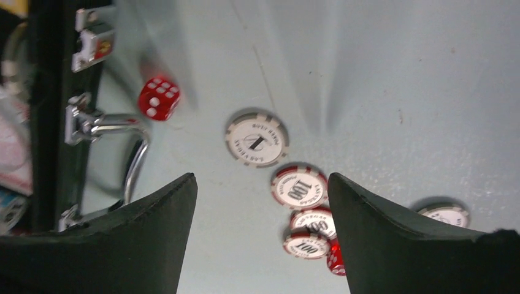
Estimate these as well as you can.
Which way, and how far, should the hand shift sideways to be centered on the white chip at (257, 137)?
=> Left: 0.2 cm
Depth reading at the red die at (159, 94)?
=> 13.9 cm
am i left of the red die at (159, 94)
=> No
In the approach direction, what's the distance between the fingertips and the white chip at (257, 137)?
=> 2.8 cm
